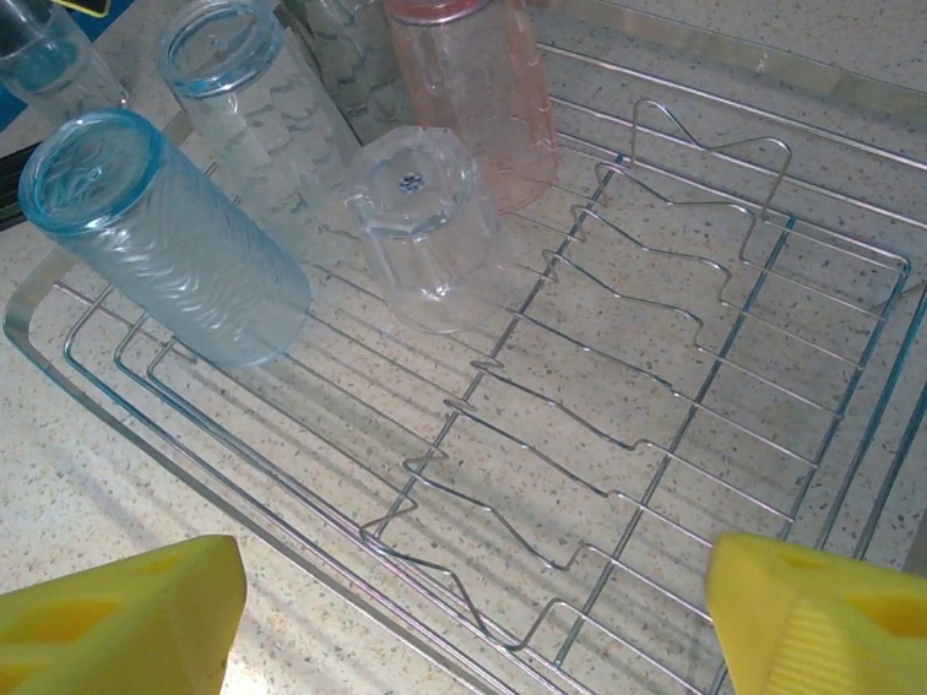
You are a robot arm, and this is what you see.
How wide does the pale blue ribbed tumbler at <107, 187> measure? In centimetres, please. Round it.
Maybe 7 cm.
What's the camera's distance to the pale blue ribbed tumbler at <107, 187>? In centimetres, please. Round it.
Roughly 23 cm from the viewpoint.
